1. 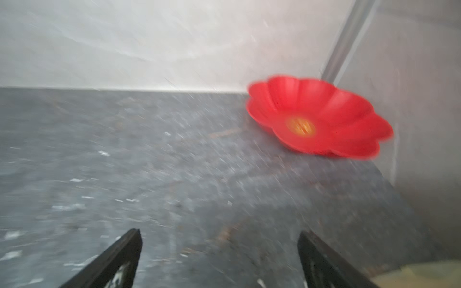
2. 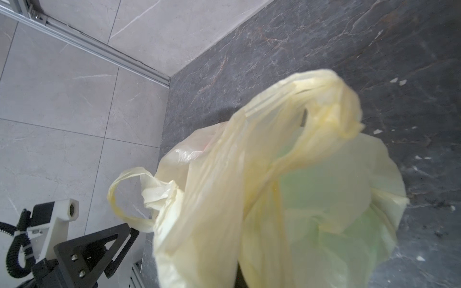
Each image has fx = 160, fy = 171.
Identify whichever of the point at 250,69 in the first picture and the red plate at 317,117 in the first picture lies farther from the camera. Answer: In terms of distance to the camera, between the point at 250,69 in the first picture and the red plate at 317,117 in the first picture the larger belongs to the point at 250,69 in the first picture.
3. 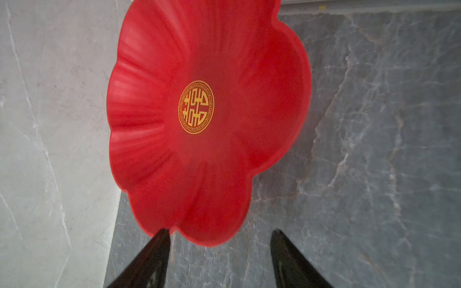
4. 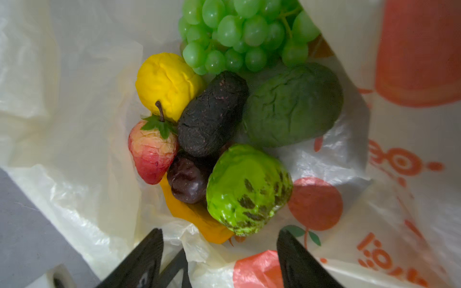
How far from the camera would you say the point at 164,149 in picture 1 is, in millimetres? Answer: Measured from the camera, the point at 164,149 in picture 1 is 290 millimeters away.
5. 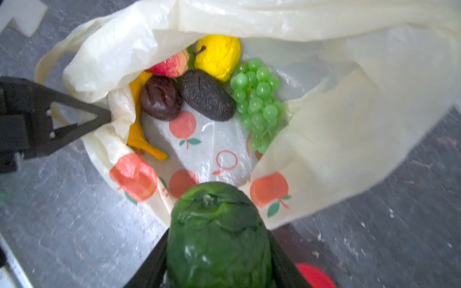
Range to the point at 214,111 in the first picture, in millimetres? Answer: The distance between the camera and the point at 214,111 in the first picture comes out to 375 millimeters.
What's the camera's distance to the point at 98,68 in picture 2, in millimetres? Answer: The camera sees the point at 98,68 in picture 2 at a depth of 579 millimeters.
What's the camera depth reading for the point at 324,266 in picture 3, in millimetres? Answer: The point at 324,266 in picture 3 sits 120 millimeters from the camera.
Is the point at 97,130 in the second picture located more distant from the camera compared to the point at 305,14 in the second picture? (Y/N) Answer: Y
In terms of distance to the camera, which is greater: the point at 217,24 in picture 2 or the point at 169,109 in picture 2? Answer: For the point at 217,24 in picture 2 versus the point at 169,109 in picture 2, the deeper object is the point at 169,109 in picture 2.
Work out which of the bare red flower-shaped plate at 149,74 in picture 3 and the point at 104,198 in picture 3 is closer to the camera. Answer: Of the bare red flower-shaped plate at 149,74 in picture 3 and the point at 104,198 in picture 3, nearest the camera position is the bare red flower-shaped plate at 149,74 in picture 3.
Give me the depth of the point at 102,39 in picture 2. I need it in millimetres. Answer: The distance from the camera to the point at 102,39 in picture 2 is 548 millimeters.
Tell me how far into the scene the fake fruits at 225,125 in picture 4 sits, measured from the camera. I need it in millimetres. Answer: The fake fruits at 225,125 in picture 4 is at a depth of 146 millimeters.
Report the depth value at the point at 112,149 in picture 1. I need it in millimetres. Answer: The point at 112,149 in picture 1 sits 285 millimeters from the camera.
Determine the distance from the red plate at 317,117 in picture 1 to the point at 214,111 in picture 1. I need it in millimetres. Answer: In the real scene, the red plate at 317,117 in picture 1 and the point at 214,111 in picture 1 are separated by 241 millimeters, point to point.
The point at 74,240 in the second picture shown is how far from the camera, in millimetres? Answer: Looking through the camera, the point at 74,240 in the second picture shown is about 214 millimeters away.
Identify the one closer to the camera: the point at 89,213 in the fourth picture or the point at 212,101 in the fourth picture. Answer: Of the point at 89,213 in the fourth picture and the point at 212,101 in the fourth picture, the one in front from the camera's view is the point at 89,213 in the fourth picture.
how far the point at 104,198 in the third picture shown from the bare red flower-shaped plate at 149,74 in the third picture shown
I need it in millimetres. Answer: Measured point to point, the point at 104,198 in the third picture shown and the bare red flower-shaped plate at 149,74 in the third picture shown are 260 millimeters apart.
